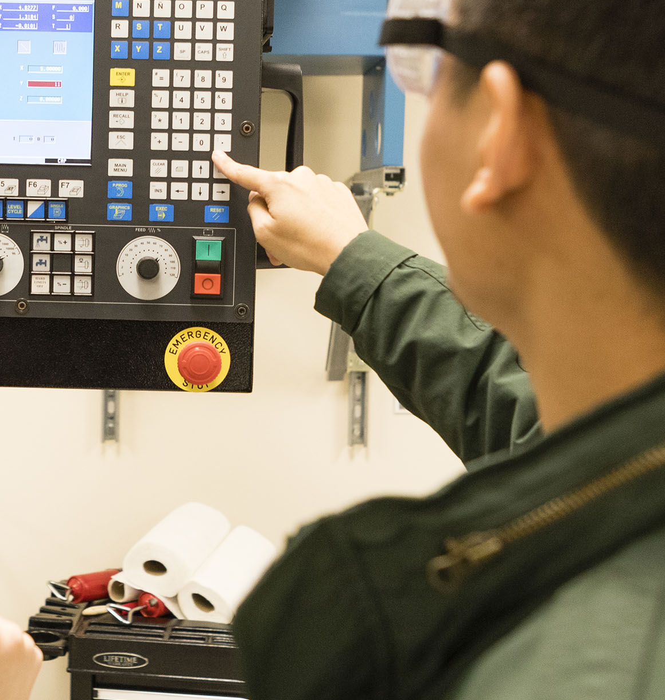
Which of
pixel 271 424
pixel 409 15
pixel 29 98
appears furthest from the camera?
pixel 271 424

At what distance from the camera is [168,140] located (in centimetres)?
96

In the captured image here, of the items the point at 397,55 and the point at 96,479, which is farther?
the point at 96,479

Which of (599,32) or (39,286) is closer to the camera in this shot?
(599,32)

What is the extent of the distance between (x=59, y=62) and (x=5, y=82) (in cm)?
6

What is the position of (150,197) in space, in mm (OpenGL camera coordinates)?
(-187, 159, -965)

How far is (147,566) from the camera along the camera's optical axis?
1884 mm

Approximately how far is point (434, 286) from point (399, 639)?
0.59 m

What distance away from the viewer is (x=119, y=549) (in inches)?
87.0

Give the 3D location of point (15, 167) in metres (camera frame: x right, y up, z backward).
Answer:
(-0.32, 0.19, -0.97)

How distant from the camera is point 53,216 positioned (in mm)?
975

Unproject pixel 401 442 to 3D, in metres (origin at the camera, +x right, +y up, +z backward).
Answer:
(0.17, -0.22, -2.16)

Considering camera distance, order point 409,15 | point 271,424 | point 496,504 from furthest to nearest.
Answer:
point 271,424
point 409,15
point 496,504

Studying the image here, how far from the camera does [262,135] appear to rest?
2177mm

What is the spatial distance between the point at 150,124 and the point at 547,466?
2.18 feet

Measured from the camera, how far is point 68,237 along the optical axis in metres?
0.98

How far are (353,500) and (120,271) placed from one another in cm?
129

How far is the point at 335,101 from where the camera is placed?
6.68 ft

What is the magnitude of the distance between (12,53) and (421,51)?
563 mm

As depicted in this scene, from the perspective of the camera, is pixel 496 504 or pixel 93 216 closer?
pixel 496 504

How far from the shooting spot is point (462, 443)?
39.5 inches

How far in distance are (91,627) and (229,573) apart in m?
0.28

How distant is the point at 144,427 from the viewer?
7.18ft
